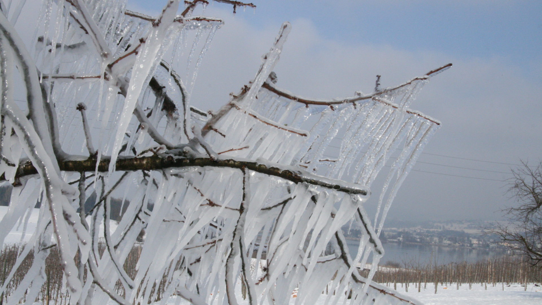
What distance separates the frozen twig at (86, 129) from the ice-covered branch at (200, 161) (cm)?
About 34.7 cm.
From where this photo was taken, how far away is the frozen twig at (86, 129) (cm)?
About 105.3 cm.
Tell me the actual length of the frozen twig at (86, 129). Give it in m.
About 0.148 m.
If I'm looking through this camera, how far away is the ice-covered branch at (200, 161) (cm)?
About 97.2 cm.
